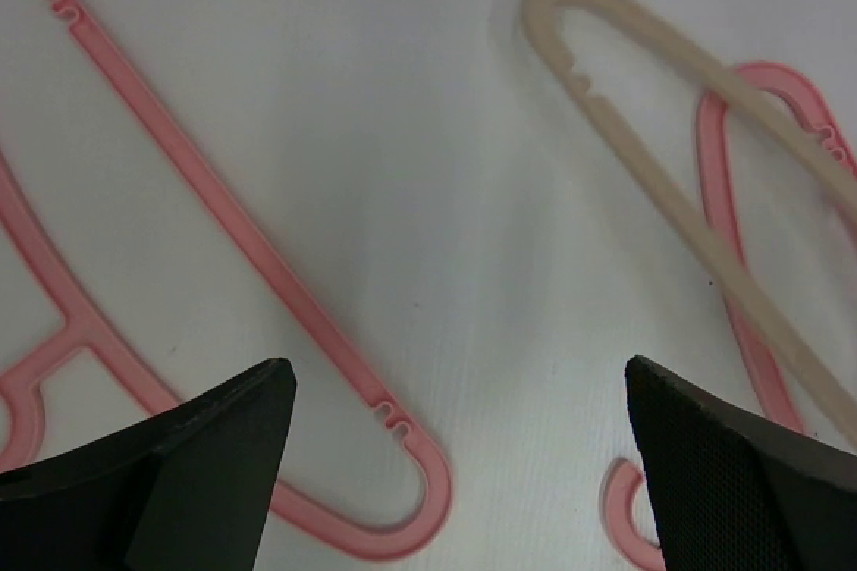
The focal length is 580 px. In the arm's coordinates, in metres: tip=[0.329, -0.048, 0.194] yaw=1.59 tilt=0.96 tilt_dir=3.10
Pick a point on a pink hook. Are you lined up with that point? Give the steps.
Pink hook: at (85, 331)
Where the gripper would land if lowered vertically: (432, 359)
Offset right in the image ≈ -0.191 m
Offset up in the image ≈ 0.016 m
Image right, in the arm's axes = (cos(yaw), sin(yaw)) = (cos(1.59), sin(1.59)) = (-0.019, 1.000)
Image up, in the arm's axes = (-sin(yaw), cos(yaw)) = (-1.000, -0.019)
Move = offset right · image right + offset up · image up = -0.191 · (-0.019, 1.000) + 0.016 · (-1.000, -0.019) = (-0.012, -0.191) m
Target = tip + move = (0.329, -0.048) + (-0.012, -0.191) = (0.317, -0.239) m
Distance to move = √((-0.012)² + (-0.191)²) = 0.191 m
Lined up (within 0.02 m)? 0.191 ≥ 0.02, so no
